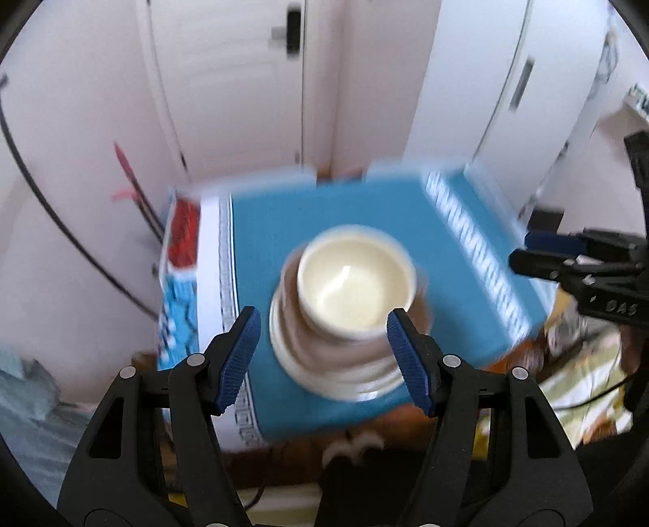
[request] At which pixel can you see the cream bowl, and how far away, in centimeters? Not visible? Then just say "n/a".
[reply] x=357, y=280, 26 cm
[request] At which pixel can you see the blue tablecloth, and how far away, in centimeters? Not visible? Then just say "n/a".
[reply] x=284, y=211, 40 cm
